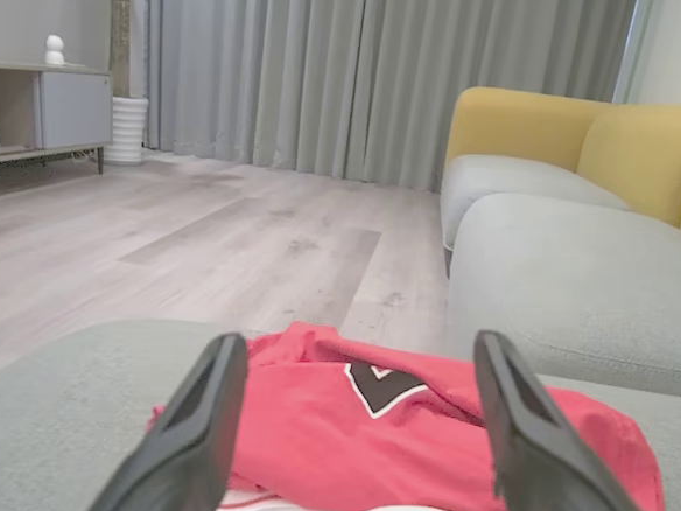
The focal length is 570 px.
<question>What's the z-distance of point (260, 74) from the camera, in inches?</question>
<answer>148.0in</answer>
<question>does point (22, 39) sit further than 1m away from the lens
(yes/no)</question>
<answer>yes</answer>
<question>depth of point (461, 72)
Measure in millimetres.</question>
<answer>3585mm</answer>
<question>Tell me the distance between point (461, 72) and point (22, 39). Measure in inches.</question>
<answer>93.3in</answer>
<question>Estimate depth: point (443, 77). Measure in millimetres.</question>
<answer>3605mm</answer>
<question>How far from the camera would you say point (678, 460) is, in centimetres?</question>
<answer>33.8cm</answer>
